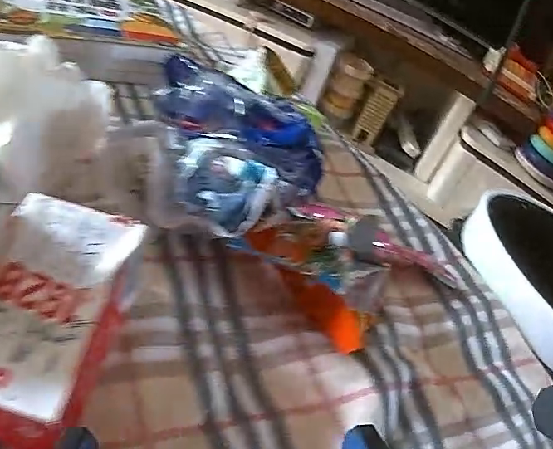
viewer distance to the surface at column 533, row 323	0.29 m
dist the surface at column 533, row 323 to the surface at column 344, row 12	1.06 m
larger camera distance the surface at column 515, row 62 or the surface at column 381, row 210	the surface at column 515, row 62
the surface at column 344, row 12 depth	1.19 m
